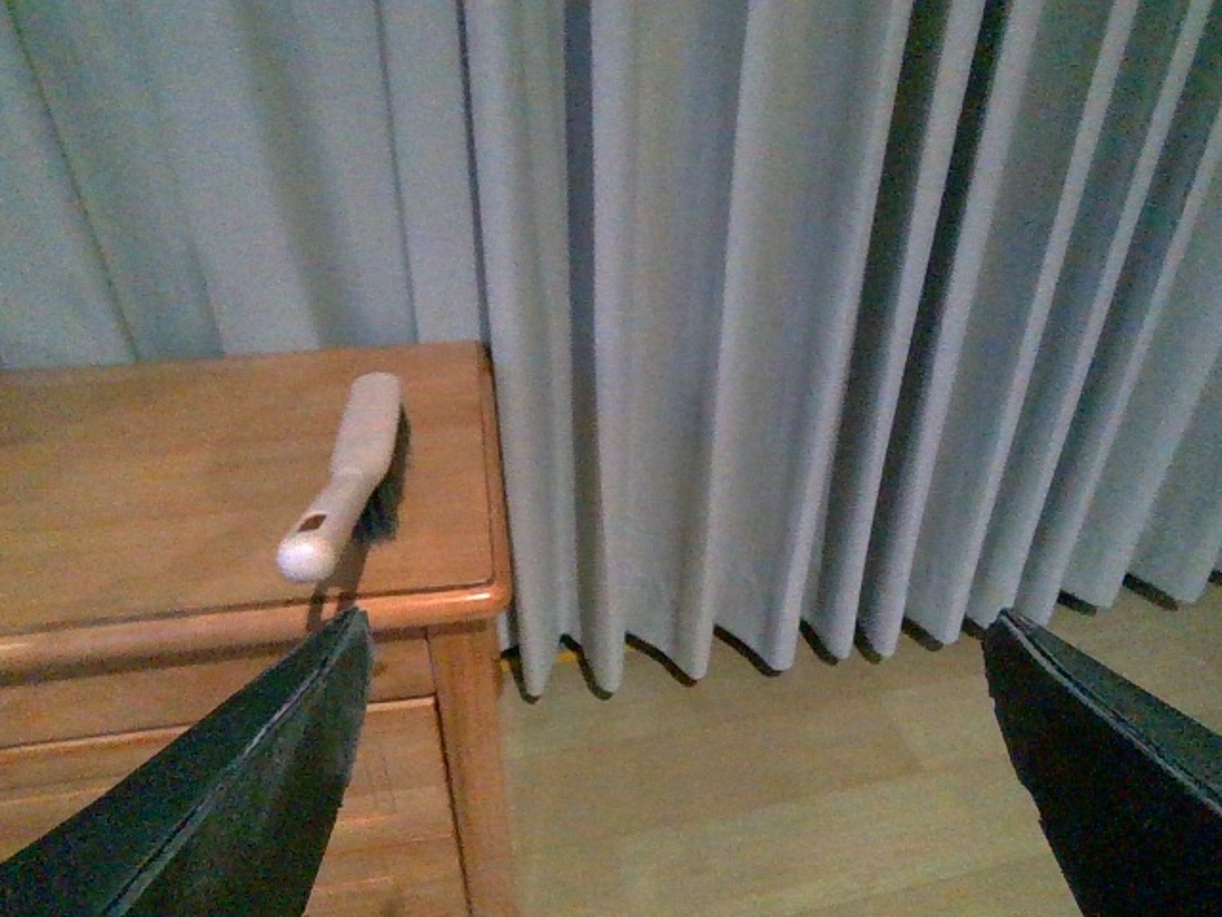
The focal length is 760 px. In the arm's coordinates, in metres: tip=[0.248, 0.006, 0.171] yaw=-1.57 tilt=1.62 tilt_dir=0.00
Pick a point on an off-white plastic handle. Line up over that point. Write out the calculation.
Off-white plastic handle: pixel (346, 480)
Spot straight below the gripper: below the picture
Gap right in the picture ≈ -0.167 m
Gap up in the picture ≈ 0.305 m
Picture right, in the arm's axes = (cos(yaw), sin(yaw)) = (cos(-1.57), sin(-1.57)) = (0.001, -1.000)
Picture up, in the arm's axes = (-sin(yaw), cos(yaw)) = (1.000, 0.001)
Move = gap right × picture right + gap up × picture up = -0.167 × (0.001, -1.000) + 0.305 × (1.000, 0.001) = (0.305, 0.167) m
Goal = tip + move = (0.248, 0.006) + (0.305, 0.167) = (0.553, 0.173) m
Distance to move = √(0.305² + 0.167²) = 0.348 m
Lined up before moving (within 0.02 m)? 0.348 ≥ 0.02, so no
